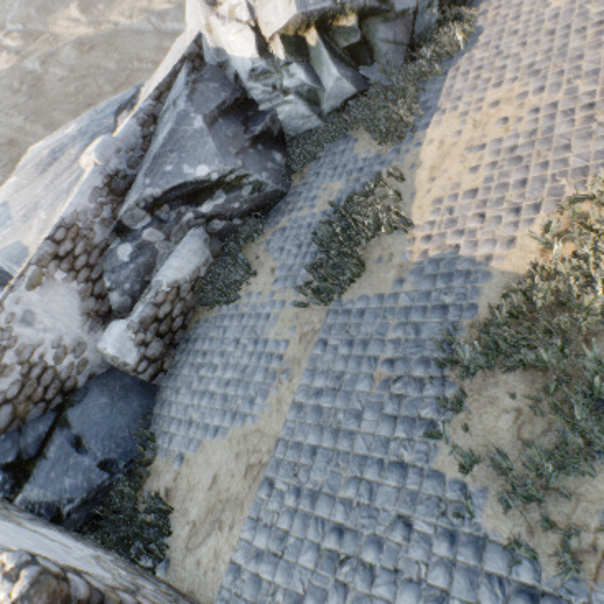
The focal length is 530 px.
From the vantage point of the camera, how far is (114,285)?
33.2 ft

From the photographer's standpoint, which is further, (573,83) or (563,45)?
(563,45)

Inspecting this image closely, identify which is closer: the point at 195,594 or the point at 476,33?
the point at 195,594

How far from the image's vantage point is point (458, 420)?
5.75m

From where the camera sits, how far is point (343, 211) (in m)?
8.89

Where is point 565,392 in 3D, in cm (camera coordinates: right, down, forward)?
(241, 80, 498)

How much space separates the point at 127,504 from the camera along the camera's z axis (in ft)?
27.3

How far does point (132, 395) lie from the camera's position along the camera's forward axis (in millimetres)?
9730

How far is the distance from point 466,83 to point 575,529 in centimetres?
751

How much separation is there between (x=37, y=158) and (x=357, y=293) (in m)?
13.6

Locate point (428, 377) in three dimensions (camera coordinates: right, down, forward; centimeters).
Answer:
(142, 81, 607)

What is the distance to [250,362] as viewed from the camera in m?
8.57

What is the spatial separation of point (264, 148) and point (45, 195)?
6690mm

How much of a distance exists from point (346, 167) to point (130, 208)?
434cm

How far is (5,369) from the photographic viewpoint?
878cm

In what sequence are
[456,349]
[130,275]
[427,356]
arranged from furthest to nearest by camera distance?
1. [130,275]
2. [427,356]
3. [456,349]

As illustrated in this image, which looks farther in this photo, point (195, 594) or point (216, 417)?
point (216, 417)

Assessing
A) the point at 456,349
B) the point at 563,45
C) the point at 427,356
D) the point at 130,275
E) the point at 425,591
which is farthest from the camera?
the point at 130,275

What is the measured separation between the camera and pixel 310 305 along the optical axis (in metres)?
8.44

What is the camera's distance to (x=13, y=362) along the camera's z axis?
29.1ft

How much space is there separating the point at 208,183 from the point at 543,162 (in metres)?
6.32

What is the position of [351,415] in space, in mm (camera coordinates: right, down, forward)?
(602, 1352, 6700)

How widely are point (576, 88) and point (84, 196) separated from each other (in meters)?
8.69
